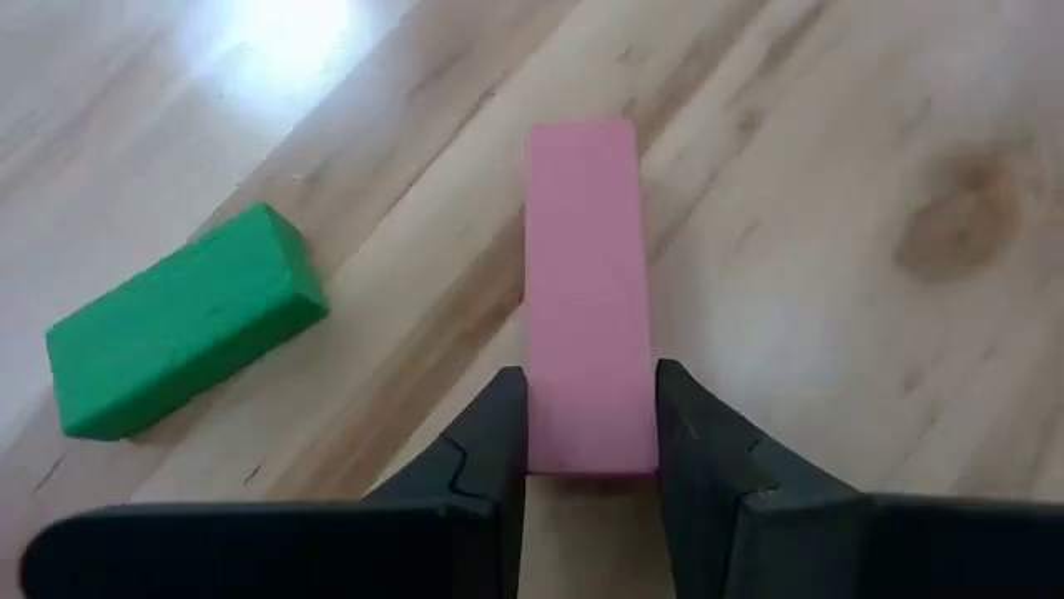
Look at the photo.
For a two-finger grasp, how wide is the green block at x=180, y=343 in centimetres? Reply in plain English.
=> About 3.0 centimeters.
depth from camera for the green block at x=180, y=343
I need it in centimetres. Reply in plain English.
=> Estimated at 11.4 centimeters.
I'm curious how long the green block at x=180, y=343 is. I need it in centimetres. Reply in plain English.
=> I make the green block at x=180, y=343 about 6.1 centimeters.
